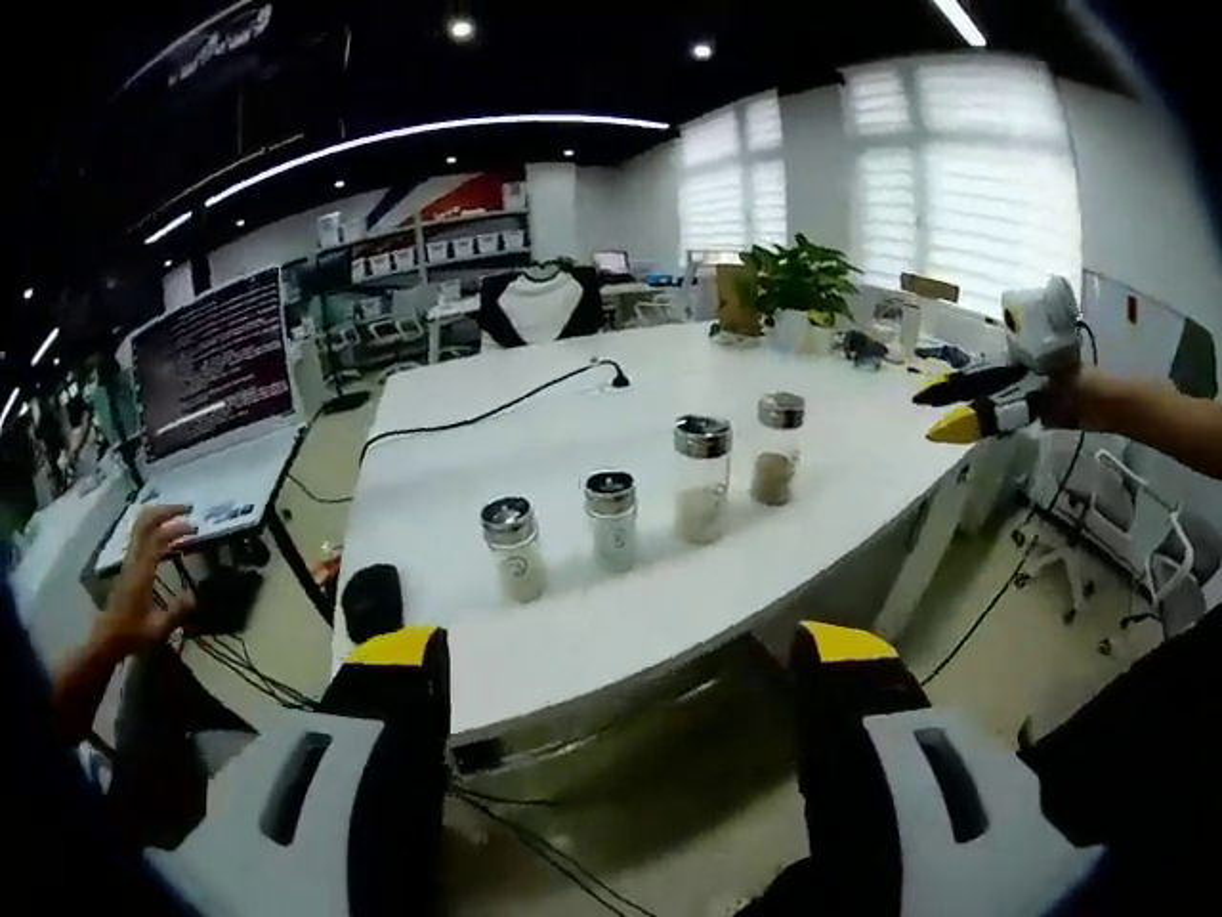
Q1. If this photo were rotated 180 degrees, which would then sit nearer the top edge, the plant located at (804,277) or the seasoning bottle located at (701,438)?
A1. The seasoning bottle.

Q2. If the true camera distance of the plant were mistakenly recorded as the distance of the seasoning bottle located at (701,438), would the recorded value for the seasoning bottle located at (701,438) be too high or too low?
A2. Too high.

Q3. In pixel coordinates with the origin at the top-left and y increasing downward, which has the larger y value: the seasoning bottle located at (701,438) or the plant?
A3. The seasoning bottle.

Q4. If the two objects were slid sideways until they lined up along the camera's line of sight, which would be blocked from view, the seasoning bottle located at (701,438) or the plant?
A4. The plant.

